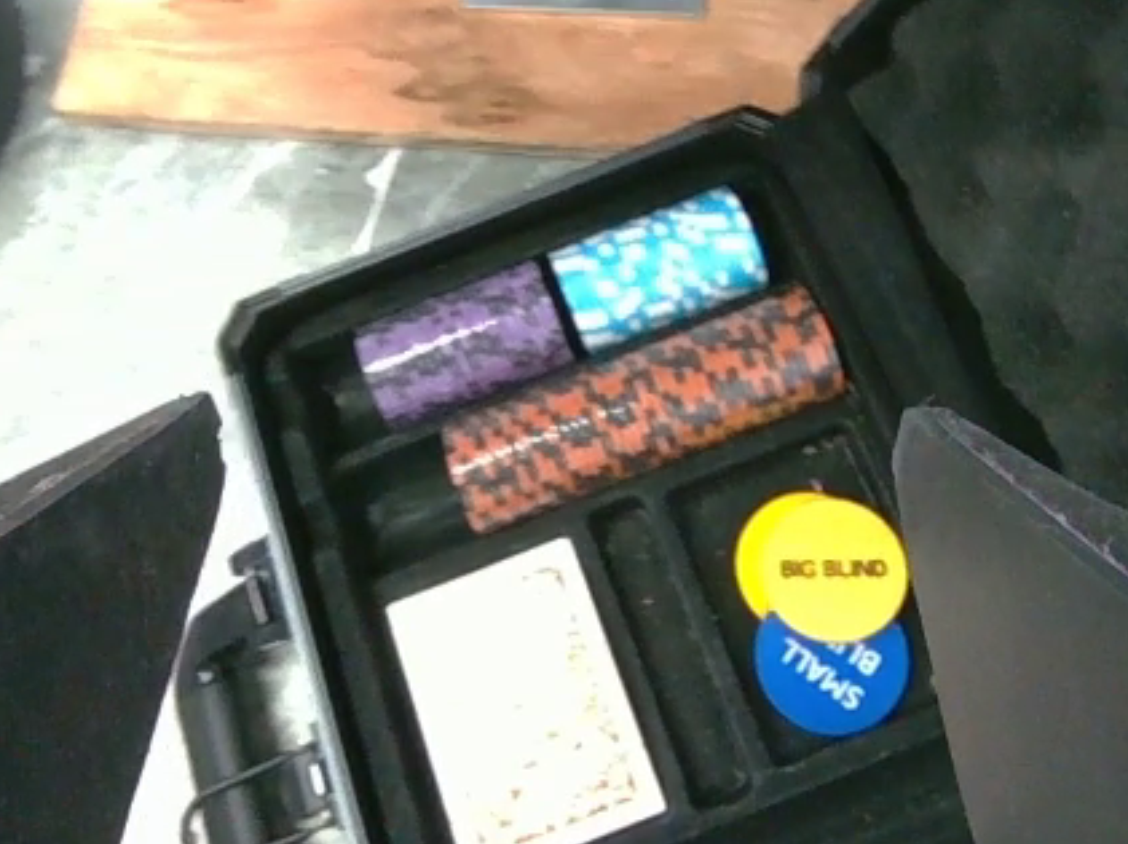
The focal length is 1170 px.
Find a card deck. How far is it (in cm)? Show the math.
Location: (526, 708)
Edge pixels: (424, 746), (621, 675)
Span in pixels = √((621 - 424)² + (746 - 675)²) = 209 px
True span ≈ 6.7 cm
Depth = focal length · true span / span in pixels = 1170 · 6.7 / 209 = 37.5 cm
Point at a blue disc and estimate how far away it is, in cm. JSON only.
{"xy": [829, 676], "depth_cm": 37.5}
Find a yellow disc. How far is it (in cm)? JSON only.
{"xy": [821, 561], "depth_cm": 38.5}
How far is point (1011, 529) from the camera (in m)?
0.107
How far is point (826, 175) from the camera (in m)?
0.389
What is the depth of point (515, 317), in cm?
39.8
